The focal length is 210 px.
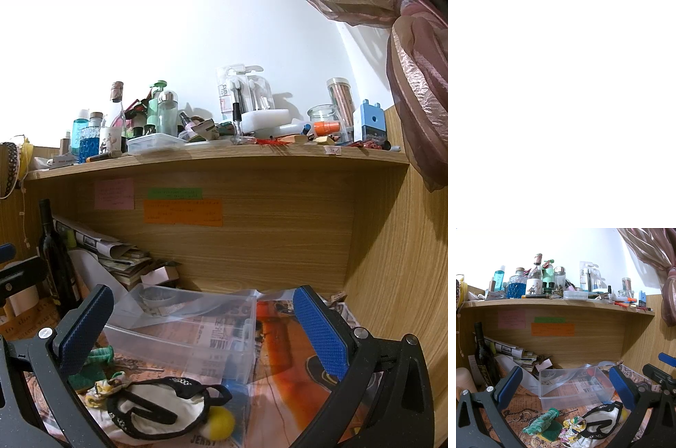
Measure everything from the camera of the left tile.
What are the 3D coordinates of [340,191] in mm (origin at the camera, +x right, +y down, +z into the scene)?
(271, -75, 435)

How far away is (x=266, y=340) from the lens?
1.223 feet

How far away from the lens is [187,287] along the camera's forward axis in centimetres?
54.6

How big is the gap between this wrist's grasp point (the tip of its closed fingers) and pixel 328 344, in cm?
8.1

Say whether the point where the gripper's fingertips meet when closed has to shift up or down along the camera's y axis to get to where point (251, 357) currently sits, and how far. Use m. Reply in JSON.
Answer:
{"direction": "down", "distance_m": 0.145}

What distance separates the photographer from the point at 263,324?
42.4cm

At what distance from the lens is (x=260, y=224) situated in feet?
1.591

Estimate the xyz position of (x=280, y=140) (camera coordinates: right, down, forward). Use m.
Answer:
(0.073, -0.105, 0.249)

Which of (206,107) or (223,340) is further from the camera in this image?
(206,107)

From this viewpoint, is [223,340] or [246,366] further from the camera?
[223,340]

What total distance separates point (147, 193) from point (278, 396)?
1.726 feet

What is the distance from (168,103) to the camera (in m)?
0.364

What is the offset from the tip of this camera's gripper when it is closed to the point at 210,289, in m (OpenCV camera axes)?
(-0.022, 0.131, 0.406)

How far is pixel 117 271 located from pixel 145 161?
291mm

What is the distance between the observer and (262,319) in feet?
1.472

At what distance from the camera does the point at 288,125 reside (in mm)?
287

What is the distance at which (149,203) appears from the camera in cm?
52.4

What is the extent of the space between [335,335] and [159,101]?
0.456 meters

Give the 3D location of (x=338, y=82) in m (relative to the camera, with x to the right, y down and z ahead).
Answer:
(0.254, -0.299, 0.329)

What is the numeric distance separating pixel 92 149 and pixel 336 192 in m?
0.524

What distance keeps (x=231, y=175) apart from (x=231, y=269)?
228 millimetres

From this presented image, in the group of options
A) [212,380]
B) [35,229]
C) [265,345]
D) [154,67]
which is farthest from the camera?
[154,67]

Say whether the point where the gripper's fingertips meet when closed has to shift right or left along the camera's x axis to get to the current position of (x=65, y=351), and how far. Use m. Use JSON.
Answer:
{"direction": "left", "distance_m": 0.045}

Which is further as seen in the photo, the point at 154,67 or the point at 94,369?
the point at 154,67

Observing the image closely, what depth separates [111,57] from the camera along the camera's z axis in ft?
1.574

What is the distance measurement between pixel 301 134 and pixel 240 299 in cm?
31.9

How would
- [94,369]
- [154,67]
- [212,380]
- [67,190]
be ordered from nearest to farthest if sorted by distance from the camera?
1. [94,369]
2. [212,380]
3. [154,67]
4. [67,190]
